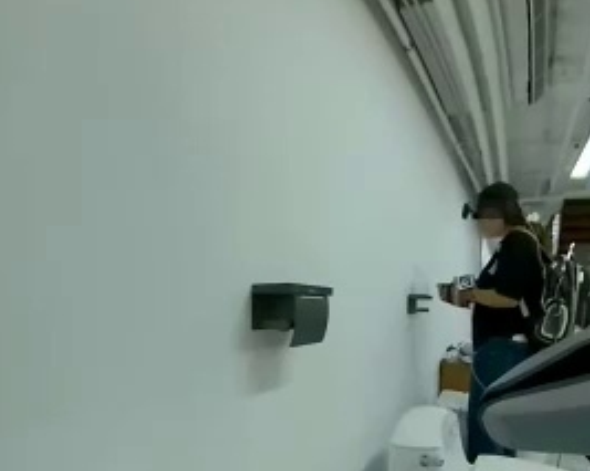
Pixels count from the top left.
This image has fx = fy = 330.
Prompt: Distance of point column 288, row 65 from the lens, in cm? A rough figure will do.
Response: Depth: 93 cm.

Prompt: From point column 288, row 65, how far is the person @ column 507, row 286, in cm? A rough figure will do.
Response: 114 cm or so.

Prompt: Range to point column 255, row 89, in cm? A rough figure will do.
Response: Approximately 80 cm.

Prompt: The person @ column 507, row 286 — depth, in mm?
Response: Approximately 1216 mm.

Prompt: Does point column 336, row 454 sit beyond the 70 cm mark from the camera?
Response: yes

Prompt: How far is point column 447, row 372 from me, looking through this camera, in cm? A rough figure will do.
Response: Looks like 213 cm.

